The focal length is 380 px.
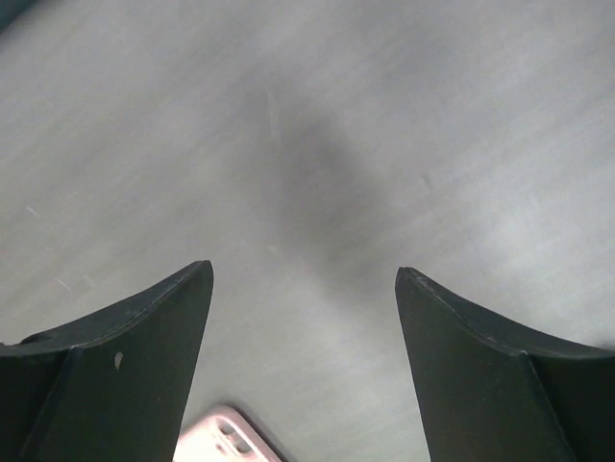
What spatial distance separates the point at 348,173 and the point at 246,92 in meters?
0.079

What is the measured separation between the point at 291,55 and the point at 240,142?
60 millimetres

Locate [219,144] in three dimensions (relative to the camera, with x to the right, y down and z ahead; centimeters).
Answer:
(-5.6, -5.4, 23.7)

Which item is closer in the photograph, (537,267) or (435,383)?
(435,383)

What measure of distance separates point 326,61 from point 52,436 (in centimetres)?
21.1

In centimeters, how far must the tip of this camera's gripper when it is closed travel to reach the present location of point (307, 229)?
8.8

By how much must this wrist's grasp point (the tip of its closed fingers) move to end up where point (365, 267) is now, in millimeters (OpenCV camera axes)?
(38, 4, 82)

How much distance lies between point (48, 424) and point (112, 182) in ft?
0.732

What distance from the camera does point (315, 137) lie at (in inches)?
8.88

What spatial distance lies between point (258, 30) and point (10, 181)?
21.0 cm

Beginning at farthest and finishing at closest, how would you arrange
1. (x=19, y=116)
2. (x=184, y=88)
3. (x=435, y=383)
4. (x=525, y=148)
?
(x=19, y=116) > (x=184, y=88) > (x=525, y=148) > (x=435, y=383)

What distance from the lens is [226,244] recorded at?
0.247m

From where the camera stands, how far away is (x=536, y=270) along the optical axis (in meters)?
0.214

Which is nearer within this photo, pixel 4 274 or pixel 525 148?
pixel 525 148

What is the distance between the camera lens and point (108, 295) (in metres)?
0.269

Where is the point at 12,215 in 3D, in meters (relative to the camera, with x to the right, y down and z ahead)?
(-0.218, -0.011, 0.274)

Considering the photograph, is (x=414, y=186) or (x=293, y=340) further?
(x=293, y=340)

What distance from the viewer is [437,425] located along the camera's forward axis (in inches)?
4.09

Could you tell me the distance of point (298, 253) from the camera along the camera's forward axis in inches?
9.39

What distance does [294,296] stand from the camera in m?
0.243

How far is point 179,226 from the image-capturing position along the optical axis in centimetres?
25.1

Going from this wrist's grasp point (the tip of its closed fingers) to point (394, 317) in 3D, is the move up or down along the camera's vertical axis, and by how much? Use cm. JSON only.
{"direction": "down", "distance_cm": 3.6}

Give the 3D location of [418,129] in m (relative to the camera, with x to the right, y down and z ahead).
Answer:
(0.062, -0.058, 0.214)

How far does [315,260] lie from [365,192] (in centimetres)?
5.2

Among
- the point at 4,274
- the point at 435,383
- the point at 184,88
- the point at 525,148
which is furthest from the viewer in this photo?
the point at 4,274

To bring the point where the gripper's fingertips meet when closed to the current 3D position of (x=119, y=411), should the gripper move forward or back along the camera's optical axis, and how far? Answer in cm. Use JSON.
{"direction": "back", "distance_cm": 6.9}

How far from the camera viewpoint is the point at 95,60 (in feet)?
0.798
